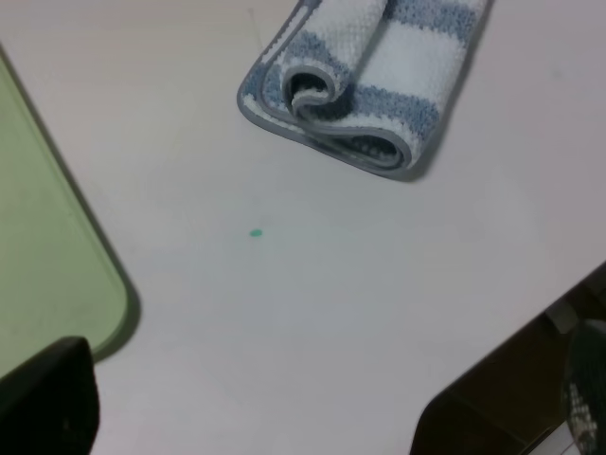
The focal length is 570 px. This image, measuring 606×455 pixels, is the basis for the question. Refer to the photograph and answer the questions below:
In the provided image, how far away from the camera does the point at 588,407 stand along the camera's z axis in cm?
9.1

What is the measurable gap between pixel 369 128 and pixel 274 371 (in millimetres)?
186

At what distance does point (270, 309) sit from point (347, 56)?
210mm

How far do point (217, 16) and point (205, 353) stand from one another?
32.2 cm

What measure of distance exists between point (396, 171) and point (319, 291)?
115 mm

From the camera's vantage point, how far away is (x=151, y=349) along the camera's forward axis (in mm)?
355

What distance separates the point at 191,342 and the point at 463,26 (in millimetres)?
357

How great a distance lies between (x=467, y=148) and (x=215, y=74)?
219mm

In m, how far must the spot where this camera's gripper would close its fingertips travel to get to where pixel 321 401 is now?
0.24

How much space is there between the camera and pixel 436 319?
0.38m

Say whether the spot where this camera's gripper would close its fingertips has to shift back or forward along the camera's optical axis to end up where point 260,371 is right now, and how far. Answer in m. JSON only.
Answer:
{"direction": "forward", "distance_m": 0.230}

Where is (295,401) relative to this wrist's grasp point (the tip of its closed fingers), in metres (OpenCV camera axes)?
(-0.011, 0.072, 0.223)

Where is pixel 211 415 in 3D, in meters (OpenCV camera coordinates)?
(-0.056, 0.108, 0.337)

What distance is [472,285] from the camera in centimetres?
40.1

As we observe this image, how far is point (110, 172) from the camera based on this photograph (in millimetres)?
424

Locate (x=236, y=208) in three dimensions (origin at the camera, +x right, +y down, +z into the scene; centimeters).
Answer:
(-5.2, -1.7, 41.7)

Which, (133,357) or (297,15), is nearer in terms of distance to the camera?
(133,357)

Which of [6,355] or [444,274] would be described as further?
[444,274]

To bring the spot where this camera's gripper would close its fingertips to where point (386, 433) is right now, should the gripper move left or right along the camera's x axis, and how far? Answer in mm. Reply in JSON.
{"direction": "right", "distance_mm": 43}

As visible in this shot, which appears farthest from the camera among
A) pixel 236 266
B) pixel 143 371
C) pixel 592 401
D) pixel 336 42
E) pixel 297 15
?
pixel 297 15

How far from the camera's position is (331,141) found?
450 millimetres

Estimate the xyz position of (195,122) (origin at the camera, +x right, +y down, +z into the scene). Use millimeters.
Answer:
(-90, -86, 458)

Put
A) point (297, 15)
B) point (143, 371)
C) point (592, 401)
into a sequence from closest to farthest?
point (592, 401)
point (143, 371)
point (297, 15)

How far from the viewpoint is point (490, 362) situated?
0.38 meters

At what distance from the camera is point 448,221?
428 mm

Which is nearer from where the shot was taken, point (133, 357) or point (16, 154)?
point (133, 357)

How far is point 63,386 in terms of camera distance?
94 millimetres
